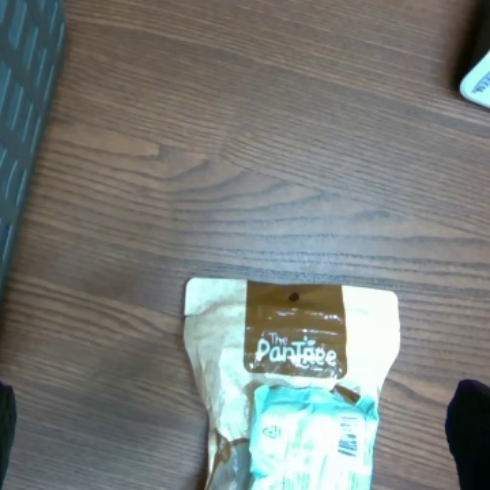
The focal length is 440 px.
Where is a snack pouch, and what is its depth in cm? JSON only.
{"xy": [291, 346], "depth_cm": 29.6}
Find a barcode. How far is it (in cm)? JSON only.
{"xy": [349, 443], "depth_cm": 26.9}
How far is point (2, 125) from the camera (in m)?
0.231
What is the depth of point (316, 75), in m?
0.357
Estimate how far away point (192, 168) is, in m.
0.343
